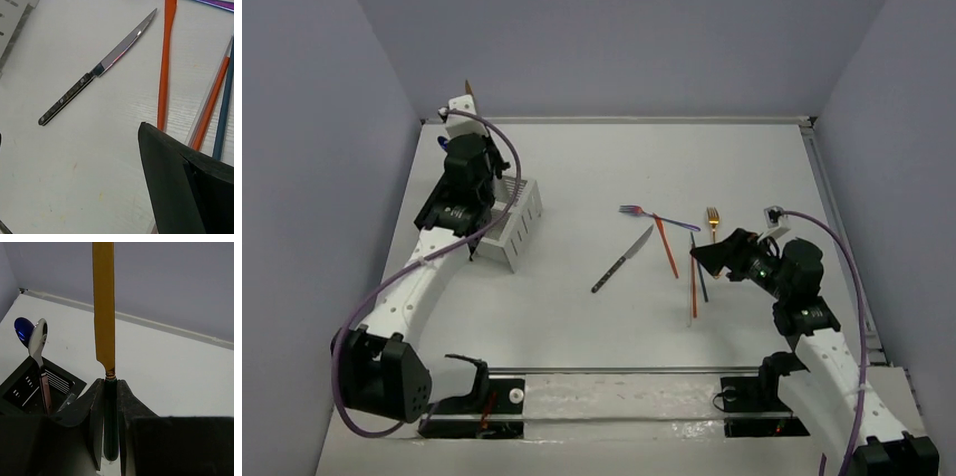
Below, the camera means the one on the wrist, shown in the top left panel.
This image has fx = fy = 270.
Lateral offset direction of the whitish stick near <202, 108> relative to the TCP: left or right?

right

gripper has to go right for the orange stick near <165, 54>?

yes

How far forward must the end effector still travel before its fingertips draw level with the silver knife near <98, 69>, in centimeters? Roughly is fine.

17 cm

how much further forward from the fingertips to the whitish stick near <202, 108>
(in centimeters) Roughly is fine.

7 cm

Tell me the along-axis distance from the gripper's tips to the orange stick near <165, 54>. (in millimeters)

141 mm

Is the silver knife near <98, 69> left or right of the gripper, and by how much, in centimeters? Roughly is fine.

right by 3 cm

